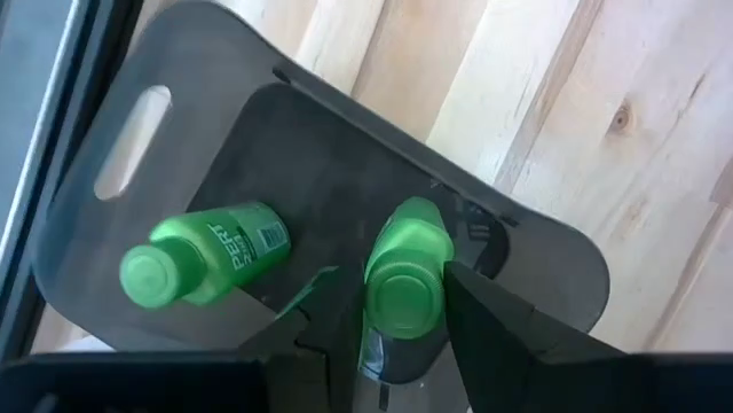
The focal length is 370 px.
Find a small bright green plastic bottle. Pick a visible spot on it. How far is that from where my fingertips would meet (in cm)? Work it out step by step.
Where the fingertips would meet: at (404, 274), depth ≈ 11.0 cm
Small bright green plastic bottle: at (206, 255), depth ≈ 13.9 cm
Forward = object depth − fingertip depth = 13.9 − 11.0 = 2.9 cm
Right of the fingertips ≈ -7.2 cm
Down from the fingertips ≈ -0.2 cm
Distance = √(forward² + right² + down²) = √(2.9² + (-7.2)² + (-0.2)²) = 7.8 cm
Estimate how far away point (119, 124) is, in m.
0.151
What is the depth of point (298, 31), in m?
0.209
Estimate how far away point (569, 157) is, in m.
0.204
